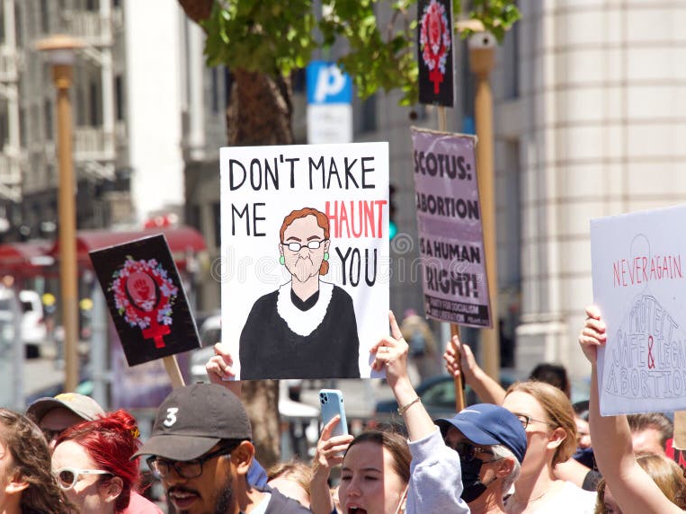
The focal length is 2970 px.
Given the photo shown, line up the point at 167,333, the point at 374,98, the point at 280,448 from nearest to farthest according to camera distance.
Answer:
the point at 167,333 < the point at 280,448 < the point at 374,98

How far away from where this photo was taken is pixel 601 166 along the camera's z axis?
42252mm

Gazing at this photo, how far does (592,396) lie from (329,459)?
1.25 metres

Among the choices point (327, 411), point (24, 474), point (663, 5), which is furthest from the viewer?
point (663, 5)

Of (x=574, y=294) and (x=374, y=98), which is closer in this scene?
(x=574, y=294)

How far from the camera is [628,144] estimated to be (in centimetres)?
4210

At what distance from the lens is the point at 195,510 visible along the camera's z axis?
317 inches

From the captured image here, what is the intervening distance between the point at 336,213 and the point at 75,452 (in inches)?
76.6

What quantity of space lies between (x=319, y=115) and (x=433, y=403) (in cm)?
395

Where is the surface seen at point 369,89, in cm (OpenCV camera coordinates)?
(18, -113, 1995)

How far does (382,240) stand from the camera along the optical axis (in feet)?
35.0

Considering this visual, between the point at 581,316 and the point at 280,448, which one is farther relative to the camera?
the point at 581,316

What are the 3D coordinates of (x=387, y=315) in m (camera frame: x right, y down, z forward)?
(0.15, 0.21, 10.38)

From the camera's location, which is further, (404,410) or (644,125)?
(644,125)

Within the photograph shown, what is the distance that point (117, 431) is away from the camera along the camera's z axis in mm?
9338

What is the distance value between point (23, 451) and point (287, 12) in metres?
9.86

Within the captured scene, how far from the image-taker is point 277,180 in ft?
35.8

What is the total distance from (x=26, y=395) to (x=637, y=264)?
3591 cm

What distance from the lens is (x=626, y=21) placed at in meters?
42.0

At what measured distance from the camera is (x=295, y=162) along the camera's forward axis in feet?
35.8

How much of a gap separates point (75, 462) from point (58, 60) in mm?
21402

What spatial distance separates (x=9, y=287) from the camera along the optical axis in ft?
124

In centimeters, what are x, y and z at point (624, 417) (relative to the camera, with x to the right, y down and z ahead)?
(85, 48, 892)
